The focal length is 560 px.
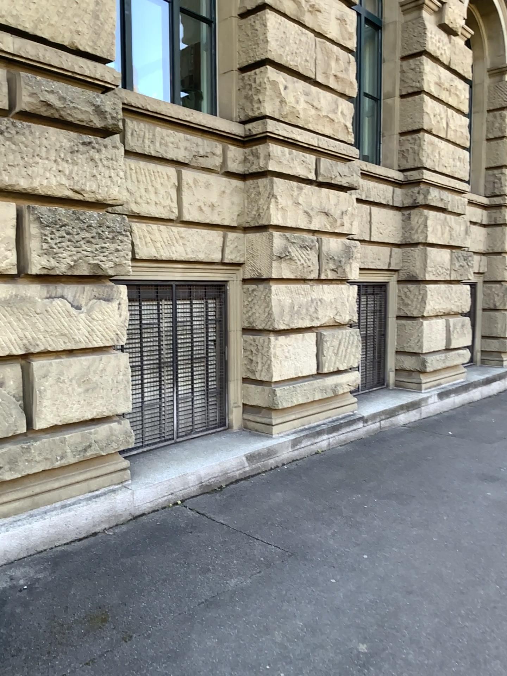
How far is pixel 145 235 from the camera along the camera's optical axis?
462 centimetres

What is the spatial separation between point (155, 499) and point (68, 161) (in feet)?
8.14

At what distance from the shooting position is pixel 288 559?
11.6 feet

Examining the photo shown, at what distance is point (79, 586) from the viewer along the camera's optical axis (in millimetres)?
3166

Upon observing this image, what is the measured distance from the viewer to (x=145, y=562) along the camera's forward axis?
345 cm

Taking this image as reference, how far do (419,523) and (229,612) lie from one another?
5.79 ft

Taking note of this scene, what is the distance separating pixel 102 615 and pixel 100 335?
1822mm

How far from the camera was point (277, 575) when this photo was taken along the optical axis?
131 inches

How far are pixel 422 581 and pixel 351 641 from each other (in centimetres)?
77

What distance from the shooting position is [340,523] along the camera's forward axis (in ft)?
13.4

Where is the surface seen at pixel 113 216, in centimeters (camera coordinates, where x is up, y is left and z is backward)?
(82, 100, -402)

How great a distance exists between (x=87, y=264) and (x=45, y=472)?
4.66ft

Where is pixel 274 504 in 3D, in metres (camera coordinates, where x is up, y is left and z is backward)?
(-1.37, -0.17, -4.41)

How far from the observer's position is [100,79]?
3871 mm

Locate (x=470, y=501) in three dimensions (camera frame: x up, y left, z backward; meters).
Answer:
(-1.37, -1.74, -4.48)

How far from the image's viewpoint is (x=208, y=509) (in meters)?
4.26

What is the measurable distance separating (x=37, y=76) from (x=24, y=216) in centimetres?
90

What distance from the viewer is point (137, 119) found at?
4559mm
